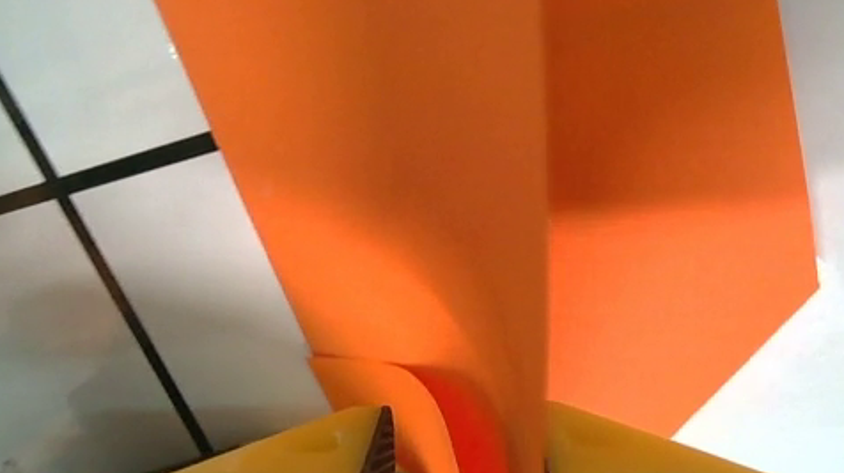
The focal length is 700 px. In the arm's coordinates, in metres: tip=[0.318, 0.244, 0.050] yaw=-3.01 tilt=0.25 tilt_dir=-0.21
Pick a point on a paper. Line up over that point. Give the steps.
Paper: at (454, 68)
Going straight down, the gripper lands at: (489, 324)
Error right in the image ~ -0.006 m
Error up in the image ~ 0.043 m
Image right, in the arm's axes = (cos(yaw), sin(yaw)) = (cos(-3.01), sin(-3.01)) = (-0.991, -0.131)
Image up, in the arm's axes = (-sin(yaw), cos(yaw)) = (0.131, -0.991)
Move = error right * image right + error up * image up = -0.006 * (-0.991, -0.131) + 0.043 * (0.131, -0.991) = (0.012, -0.042) m
Goal = tip + move = (0.318, 0.244) + (0.012, -0.042) = (0.330, 0.202) m
Length of the move = sqrt(0.012**2 + (-0.042)**2) = 0.044 m
Lined up to begin with (within 0.02 m)? 0.044 >= 0.02, so no
